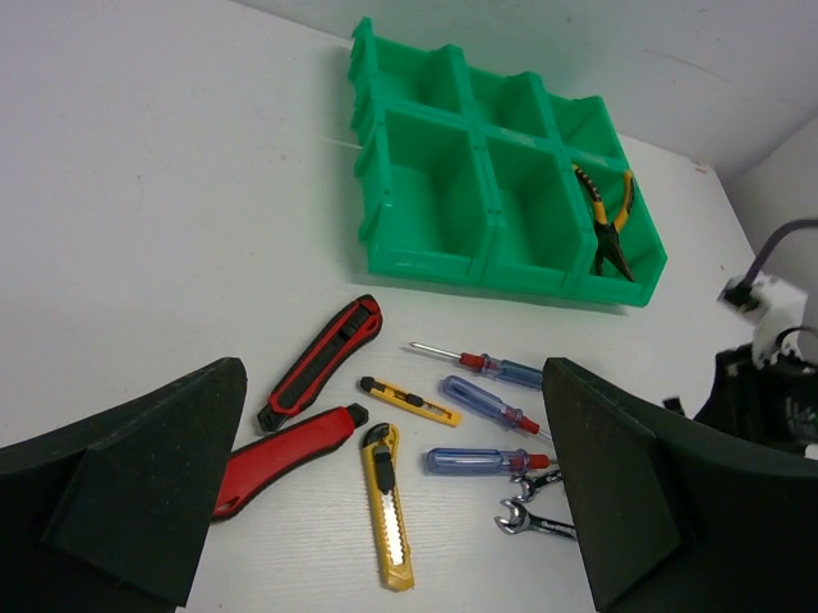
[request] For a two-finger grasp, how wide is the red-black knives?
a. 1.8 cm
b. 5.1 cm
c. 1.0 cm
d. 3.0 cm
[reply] d
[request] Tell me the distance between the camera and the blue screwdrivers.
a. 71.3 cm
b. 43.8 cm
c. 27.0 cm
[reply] b
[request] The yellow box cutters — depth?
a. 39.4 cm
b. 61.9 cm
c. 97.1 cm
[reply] a
